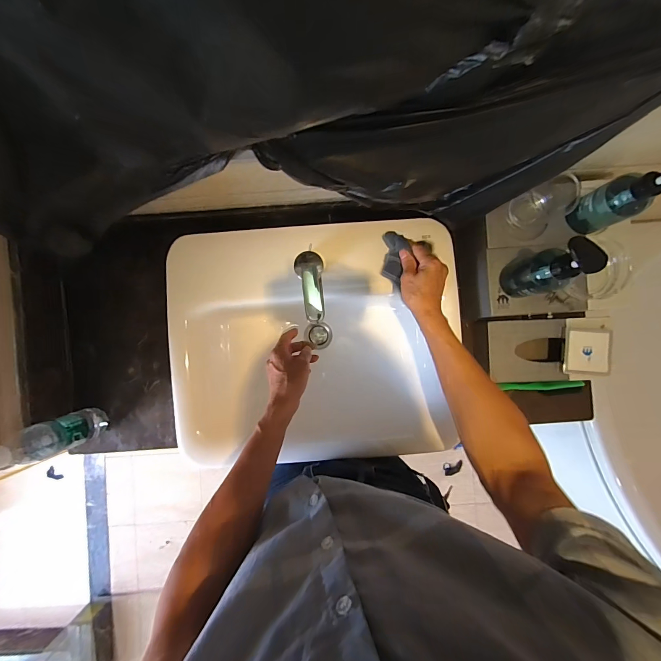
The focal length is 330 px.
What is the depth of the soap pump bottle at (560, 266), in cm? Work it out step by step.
Edge pixels: (499, 284), (606, 252)
Actual size ~ 17.1 cm
Size in the image = sqrt((606 - 499)**2 + (284 - 252)**2) = 112 px
Depth = focal length * actual size / size in the image = 330 * 17.1 / 112 = 50.4 cm
